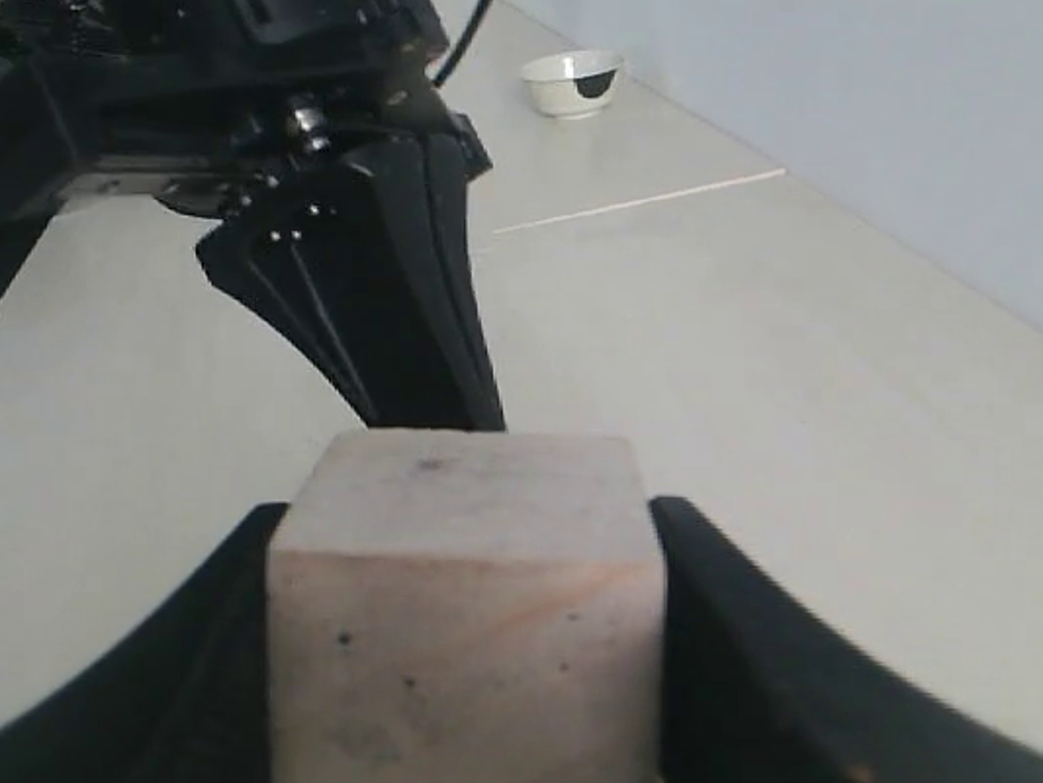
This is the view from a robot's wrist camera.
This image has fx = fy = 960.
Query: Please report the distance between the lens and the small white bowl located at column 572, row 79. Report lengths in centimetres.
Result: Somewhere near 107.8 cm.
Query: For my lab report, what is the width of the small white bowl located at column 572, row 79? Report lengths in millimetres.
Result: Maybe 98 mm.
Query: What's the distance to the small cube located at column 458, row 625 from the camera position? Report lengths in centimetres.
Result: Estimated at 8.9 cm.
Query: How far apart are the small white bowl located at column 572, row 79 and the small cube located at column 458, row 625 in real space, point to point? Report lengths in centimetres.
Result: Somewhere around 103.6 cm.
